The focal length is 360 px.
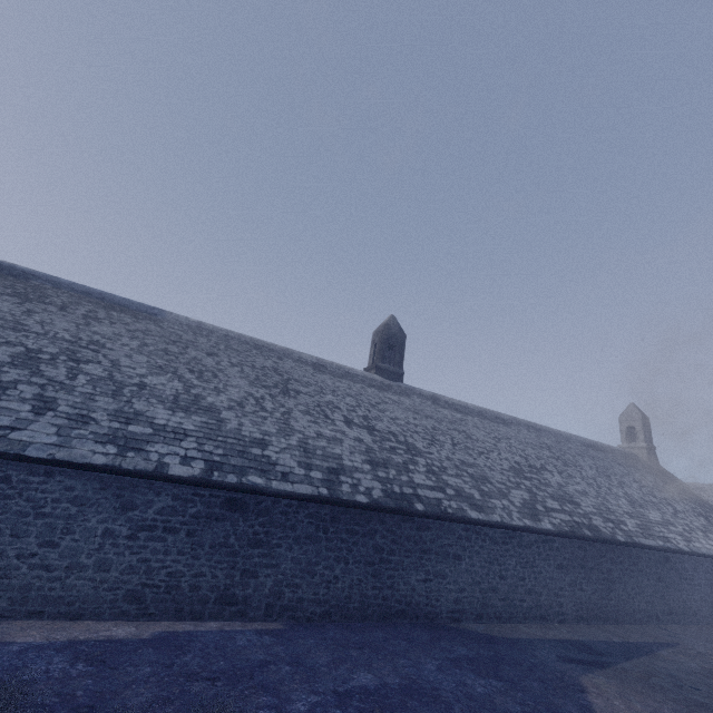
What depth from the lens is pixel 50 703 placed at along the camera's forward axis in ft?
15.2

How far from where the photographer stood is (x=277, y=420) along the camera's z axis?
1171 cm

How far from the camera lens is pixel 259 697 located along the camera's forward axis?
17.9 feet

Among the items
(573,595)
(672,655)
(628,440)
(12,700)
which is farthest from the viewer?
(628,440)

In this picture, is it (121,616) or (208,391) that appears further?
(208,391)

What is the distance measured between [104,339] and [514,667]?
1442 cm

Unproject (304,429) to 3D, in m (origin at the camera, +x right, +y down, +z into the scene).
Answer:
(-1.73, 2.44, 11.91)

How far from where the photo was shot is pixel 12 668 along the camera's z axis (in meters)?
5.22

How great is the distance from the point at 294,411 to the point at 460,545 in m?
6.92

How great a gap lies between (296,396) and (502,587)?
948 centimetres

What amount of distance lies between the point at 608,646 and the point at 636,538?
6.40 metres

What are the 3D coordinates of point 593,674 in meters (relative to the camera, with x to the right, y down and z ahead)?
(5.55, 7.45, 8.35)

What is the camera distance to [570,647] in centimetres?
995

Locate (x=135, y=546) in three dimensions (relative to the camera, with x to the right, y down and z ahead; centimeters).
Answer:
(-477, 409, 768)

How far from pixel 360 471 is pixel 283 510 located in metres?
2.85

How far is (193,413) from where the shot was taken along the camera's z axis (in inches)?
404

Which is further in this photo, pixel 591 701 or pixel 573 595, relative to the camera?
pixel 573 595

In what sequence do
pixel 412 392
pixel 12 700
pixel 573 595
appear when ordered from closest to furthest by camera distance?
pixel 12 700 → pixel 573 595 → pixel 412 392

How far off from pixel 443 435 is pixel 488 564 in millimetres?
5891

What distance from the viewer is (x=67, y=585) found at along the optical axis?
7.06 meters

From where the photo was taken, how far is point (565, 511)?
573 inches

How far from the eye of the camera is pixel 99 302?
1365 cm

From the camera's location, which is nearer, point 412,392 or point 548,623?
point 548,623
